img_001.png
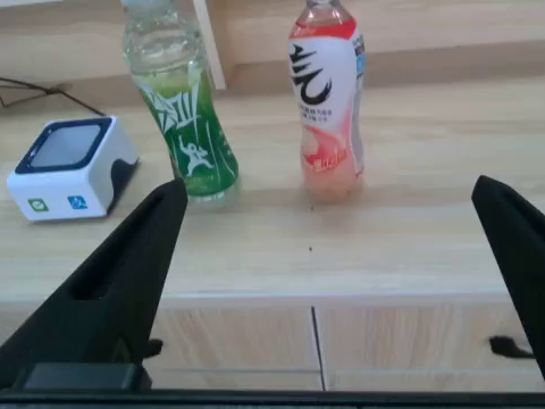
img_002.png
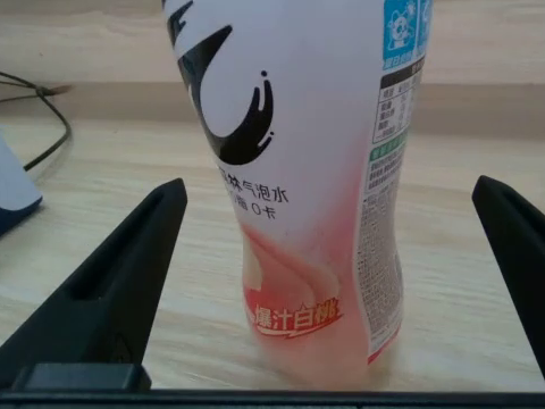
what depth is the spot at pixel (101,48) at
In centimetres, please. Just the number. 57.5
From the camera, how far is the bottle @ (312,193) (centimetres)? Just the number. 9.3
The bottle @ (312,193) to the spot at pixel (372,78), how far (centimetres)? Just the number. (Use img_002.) 3.1
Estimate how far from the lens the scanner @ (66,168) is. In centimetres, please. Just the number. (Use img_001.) 41.2
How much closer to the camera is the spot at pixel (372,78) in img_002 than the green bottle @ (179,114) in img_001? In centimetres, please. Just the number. 26.0
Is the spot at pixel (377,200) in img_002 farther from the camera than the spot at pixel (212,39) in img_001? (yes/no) No
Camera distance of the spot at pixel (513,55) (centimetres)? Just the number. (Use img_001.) 56.8
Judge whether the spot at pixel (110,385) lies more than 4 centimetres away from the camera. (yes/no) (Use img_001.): Yes
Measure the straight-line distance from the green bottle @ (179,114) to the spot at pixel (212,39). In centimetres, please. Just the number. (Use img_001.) 30.8
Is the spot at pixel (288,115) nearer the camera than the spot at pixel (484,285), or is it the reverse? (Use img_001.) spot at pixel (484,285)
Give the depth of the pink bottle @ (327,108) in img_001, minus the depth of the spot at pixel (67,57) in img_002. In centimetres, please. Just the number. -30.0
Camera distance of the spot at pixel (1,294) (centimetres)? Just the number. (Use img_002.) 24.4
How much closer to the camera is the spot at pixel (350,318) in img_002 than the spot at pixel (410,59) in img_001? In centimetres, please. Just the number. 47.3
